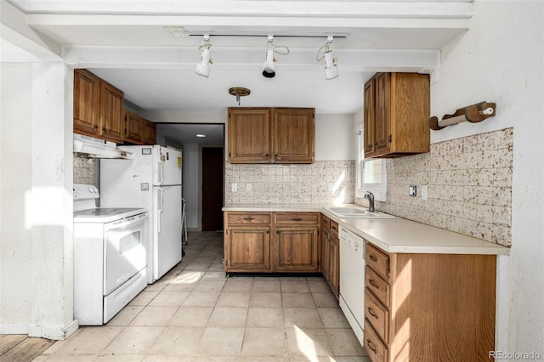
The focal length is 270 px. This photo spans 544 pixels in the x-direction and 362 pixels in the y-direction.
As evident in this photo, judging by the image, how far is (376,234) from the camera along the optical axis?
1639mm

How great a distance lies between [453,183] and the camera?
5.93ft

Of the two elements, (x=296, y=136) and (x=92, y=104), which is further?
(x=296, y=136)

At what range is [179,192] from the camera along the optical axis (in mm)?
3795

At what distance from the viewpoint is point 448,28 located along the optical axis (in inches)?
67.1

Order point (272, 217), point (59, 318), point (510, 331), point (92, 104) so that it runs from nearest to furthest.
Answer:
point (510, 331) < point (59, 318) < point (92, 104) < point (272, 217)

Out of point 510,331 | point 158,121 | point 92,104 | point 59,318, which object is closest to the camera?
point 510,331

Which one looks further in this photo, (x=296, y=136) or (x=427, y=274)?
(x=296, y=136)

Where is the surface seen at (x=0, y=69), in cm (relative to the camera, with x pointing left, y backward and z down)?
(210, -206, -87)

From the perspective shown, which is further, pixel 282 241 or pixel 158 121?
pixel 158 121

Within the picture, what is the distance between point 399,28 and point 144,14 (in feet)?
5.32

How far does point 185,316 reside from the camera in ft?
7.76

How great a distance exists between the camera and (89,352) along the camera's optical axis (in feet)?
6.15

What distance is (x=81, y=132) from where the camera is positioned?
244 cm

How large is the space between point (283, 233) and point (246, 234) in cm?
46

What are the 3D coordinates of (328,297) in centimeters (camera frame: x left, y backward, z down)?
(-58, -274, 121)

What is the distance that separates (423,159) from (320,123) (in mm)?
1938

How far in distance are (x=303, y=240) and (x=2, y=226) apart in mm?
2781

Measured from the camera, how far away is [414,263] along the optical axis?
141 cm

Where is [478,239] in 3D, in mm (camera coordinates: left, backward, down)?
(-1225, -1578, 346)

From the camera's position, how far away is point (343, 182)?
3.86m

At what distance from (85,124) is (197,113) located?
5.61ft

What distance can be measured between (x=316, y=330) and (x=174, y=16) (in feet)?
8.15
